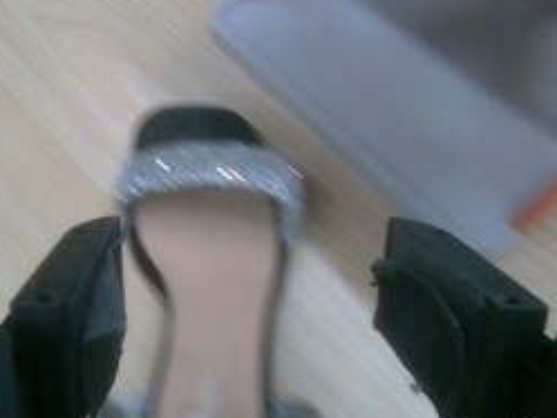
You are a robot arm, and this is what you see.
[request] How far away from the viewer does the spot at <39, 352> sit in centimetres? Leave out the unit.
[reply] 6.4
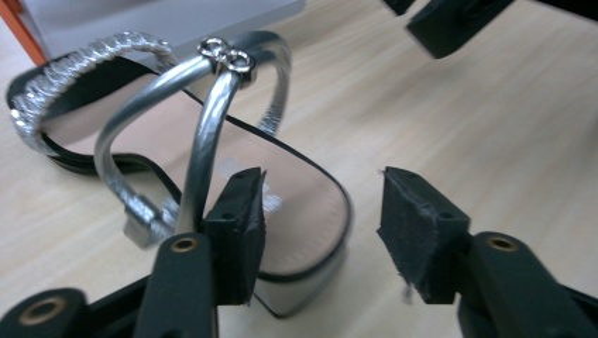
[request] How far away from the viewer does the spot at <244, 317> sit in centimetres? Leave out the unit.
[reply] 14.2
